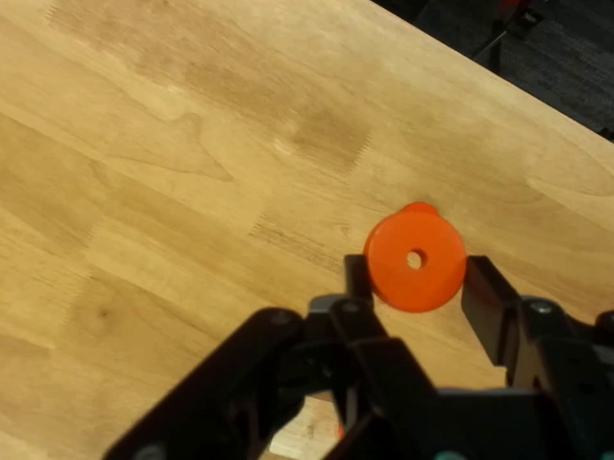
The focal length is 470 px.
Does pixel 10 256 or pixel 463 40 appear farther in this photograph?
pixel 463 40

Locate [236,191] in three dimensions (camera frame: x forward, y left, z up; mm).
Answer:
(392, 58, 31)

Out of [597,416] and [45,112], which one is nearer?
[597,416]

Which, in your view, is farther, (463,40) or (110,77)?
(463,40)

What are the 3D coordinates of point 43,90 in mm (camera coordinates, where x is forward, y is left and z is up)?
(381, 207, 110)

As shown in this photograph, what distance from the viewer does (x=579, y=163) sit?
0.409 metres

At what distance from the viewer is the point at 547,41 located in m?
1.181

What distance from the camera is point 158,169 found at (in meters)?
0.388

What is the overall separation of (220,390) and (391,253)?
85mm

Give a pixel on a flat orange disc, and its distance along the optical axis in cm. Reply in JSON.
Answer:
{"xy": [392, 263], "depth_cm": 16.1}

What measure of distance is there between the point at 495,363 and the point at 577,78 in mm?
1308

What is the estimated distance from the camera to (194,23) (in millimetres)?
386

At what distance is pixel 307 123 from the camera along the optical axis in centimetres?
39.4

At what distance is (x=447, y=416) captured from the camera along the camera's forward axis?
7.6 centimetres

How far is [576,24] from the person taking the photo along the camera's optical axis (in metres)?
1.185

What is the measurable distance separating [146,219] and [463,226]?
0.267 metres

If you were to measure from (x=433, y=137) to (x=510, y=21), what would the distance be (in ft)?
2.943

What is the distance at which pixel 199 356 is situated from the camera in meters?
0.395
